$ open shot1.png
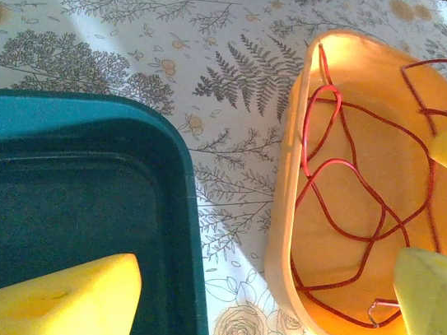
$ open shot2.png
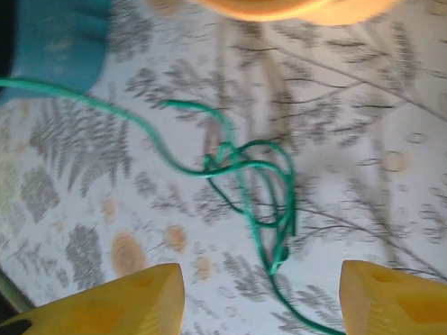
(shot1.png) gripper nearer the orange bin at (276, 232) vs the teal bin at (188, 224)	The teal bin.
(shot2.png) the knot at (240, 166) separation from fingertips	4.1 inches.
